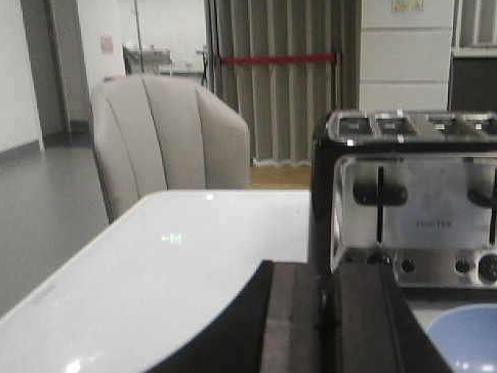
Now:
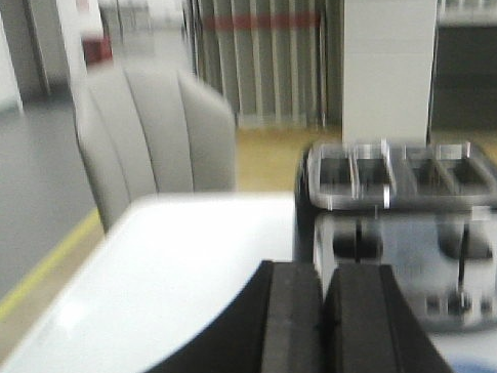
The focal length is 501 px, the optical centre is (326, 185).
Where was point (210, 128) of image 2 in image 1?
[226, 142]
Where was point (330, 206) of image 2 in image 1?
[351, 143]
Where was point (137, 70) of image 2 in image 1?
[156, 83]
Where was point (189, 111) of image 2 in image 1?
[205, 124]
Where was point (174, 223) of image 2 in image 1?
[185, 208]
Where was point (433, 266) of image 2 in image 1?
[462, 217]
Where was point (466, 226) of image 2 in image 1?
out of view
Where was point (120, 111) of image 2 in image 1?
[137, 121]
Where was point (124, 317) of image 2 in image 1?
[128, 281]
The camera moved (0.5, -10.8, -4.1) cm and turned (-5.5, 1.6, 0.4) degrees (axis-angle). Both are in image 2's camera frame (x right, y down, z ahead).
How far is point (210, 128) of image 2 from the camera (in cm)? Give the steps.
Match in image 1: (226, 142)
Lens distortion: small
Corrected for the turn = (226, 142) rotated by (5.5, -1.6, -0.4) degrees = (209, 93)
Disparity in y = 93 - 128 = -35 px
Pixels from centre = 93 - 185 = -92 px
Depth = (focal length * move down - pixels from centre * move ahead) / disparity = (501 * (-10.8) - (-92) * (-4.1)) / (-35) = (-5410.8 - 377.2) / (-35) = -5788 / (-35) = 165.4 cm
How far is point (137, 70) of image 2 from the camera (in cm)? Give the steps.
Match in image 1: (156, 83)
Lens distortion: small
Corrected for the turn = (156, 83) rotated by (5.5, -1.6, -0.4) degrees = (135, 32)
Disparity in y = 32 - 70 = -38 px
Pixels from centre = 32 - 185 = -153 px
Depth = (focal length * move down - pixels from centre * move ahead) / disparity = (501 * (-10.8) - (-153) * (-4.1)) / (-38) = (-5410.8 - 627.3) / (-38) = -6038.1 / (-38) = 158.9 cm
